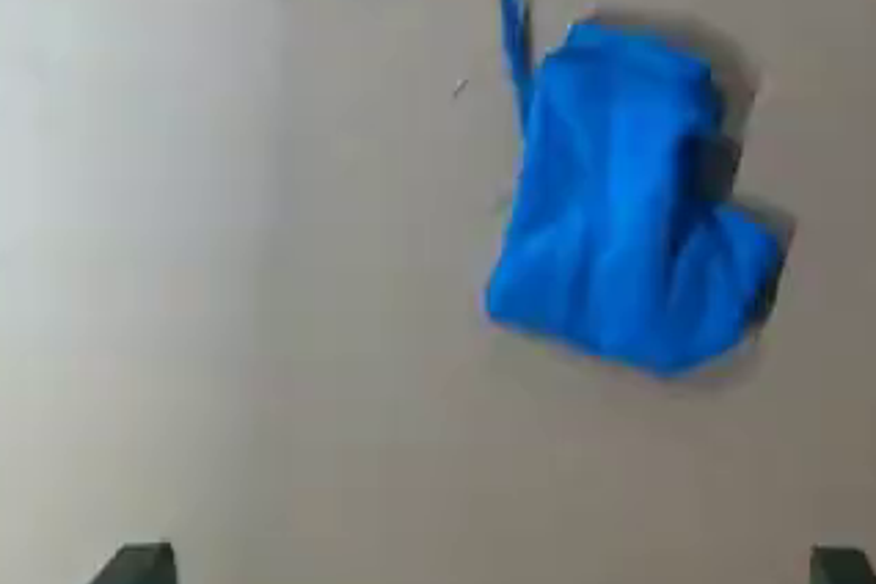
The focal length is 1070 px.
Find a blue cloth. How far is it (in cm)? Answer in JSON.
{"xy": [632, 268], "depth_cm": 46.2}
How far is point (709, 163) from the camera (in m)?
0.48
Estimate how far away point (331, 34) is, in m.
0.46
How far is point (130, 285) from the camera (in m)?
0.49
